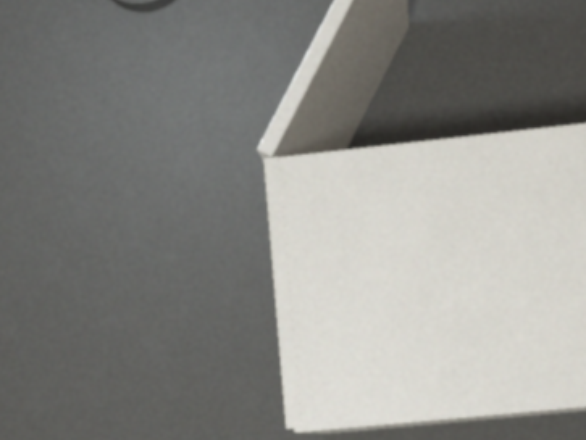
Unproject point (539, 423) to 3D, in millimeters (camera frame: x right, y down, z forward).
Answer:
(259, 213, 1194)

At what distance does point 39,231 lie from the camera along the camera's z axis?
1293mm

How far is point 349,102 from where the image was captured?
3.814 feet

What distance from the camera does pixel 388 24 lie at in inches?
46.03

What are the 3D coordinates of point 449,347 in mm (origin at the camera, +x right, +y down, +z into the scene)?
(125, 101, 907)

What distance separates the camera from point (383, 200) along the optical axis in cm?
93.5

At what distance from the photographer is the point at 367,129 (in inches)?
50.13

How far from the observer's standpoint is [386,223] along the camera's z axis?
93.1 cm

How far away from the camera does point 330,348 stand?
36.09 inches

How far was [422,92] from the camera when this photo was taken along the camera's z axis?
127.4cm

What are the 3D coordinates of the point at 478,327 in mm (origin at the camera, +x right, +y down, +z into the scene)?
(148, 86, 907)

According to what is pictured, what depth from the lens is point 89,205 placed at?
4.240ft
